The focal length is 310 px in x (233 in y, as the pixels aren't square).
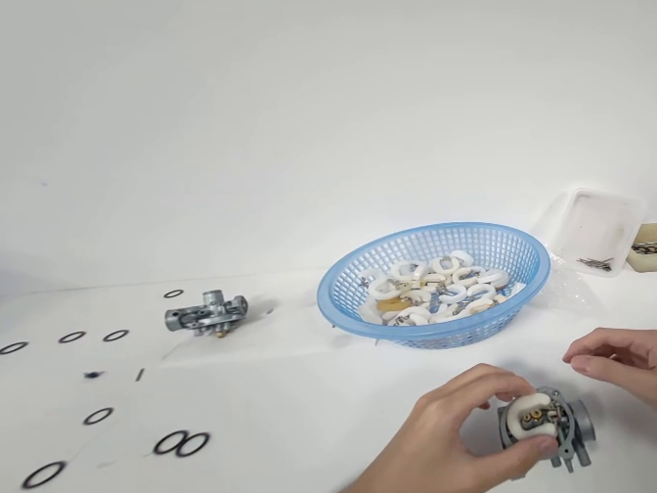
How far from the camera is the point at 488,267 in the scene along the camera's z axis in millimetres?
472

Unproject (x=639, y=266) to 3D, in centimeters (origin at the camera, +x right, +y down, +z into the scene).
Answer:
(42.6, 4.9, 33.0)

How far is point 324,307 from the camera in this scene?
399 mm

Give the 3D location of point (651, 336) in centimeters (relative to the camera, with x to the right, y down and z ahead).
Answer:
(21.9, 9.8, 16.1)

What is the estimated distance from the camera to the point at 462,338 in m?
0.337

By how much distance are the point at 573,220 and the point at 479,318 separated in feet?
0.951

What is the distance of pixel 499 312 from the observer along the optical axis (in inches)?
11.75

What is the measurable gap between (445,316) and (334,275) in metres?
0.155

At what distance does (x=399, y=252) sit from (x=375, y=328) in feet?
0.701

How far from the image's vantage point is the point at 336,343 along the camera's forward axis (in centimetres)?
47.0

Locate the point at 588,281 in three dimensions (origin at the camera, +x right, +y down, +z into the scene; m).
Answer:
(0.338, 0.076, 0.356)

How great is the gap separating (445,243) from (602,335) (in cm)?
34.0

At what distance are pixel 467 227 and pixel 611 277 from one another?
25.4 cm

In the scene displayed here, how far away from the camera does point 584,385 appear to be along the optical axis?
24.9 centimetres

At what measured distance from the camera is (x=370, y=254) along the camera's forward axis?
514 millimetres

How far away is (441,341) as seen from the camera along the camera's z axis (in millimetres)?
347

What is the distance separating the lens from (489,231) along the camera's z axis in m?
0.465
